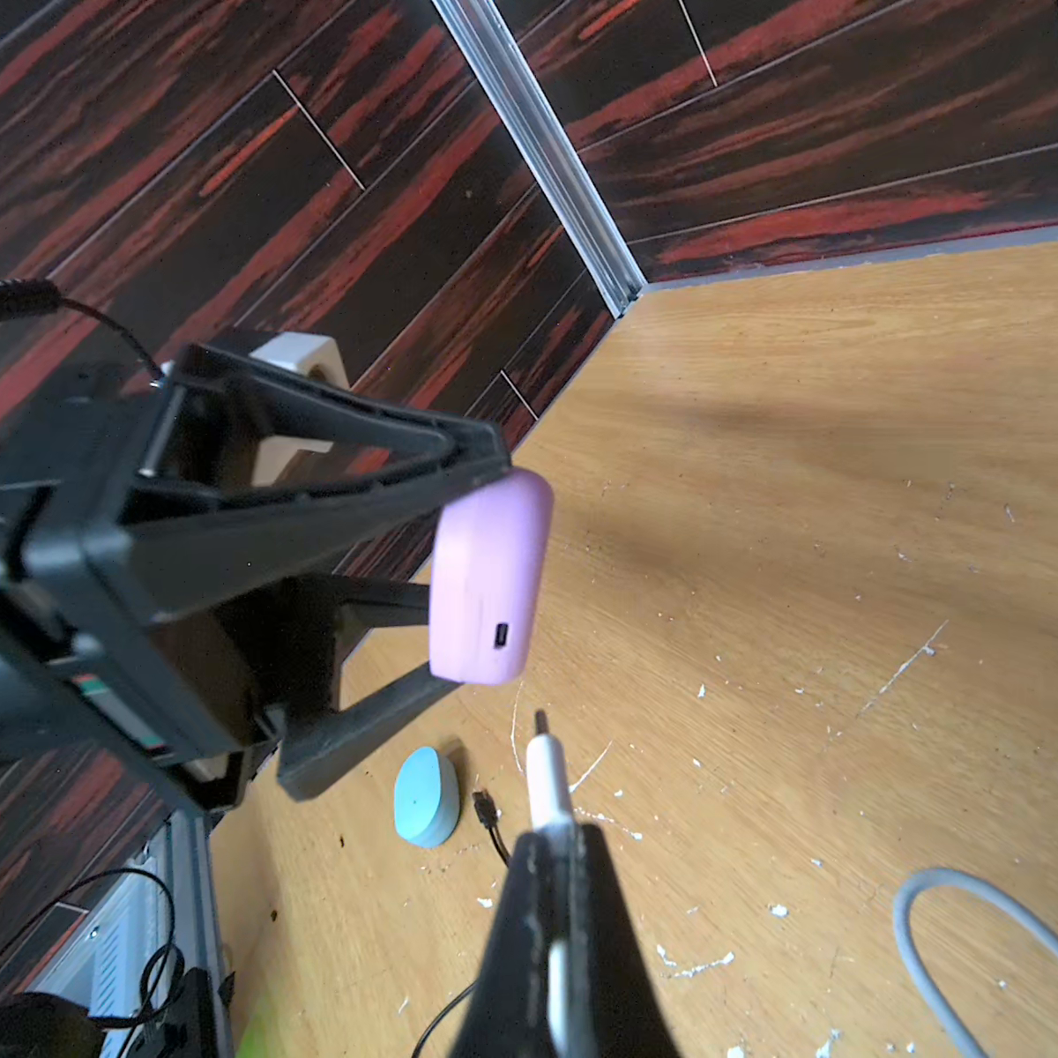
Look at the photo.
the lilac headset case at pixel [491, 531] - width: 25 millimetres
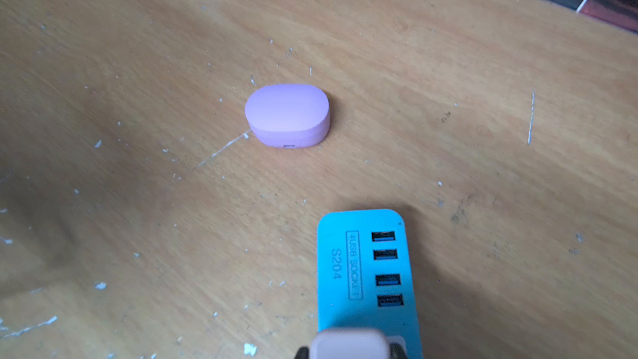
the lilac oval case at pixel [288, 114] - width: 59 millimetres
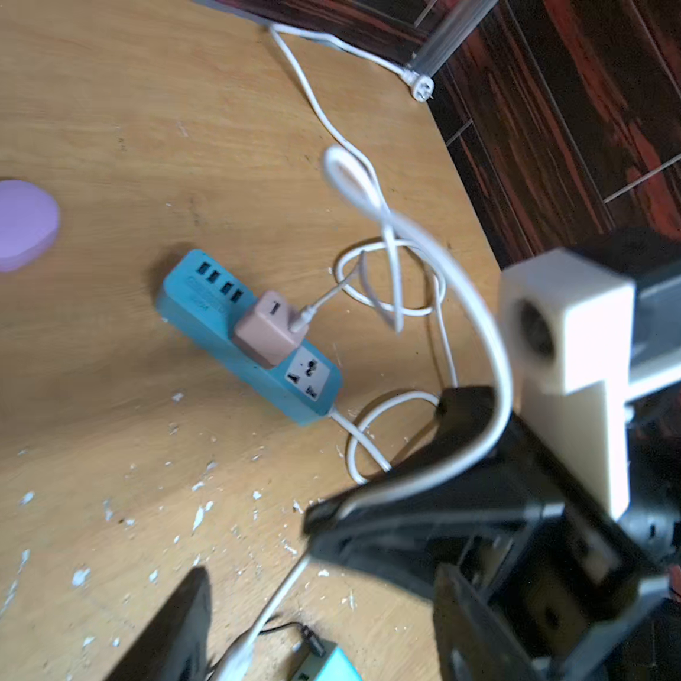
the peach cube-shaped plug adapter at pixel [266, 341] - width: 47 millimetres
